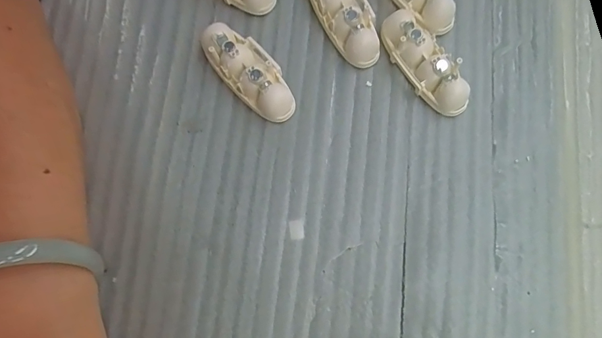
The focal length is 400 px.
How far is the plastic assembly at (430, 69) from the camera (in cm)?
21.2
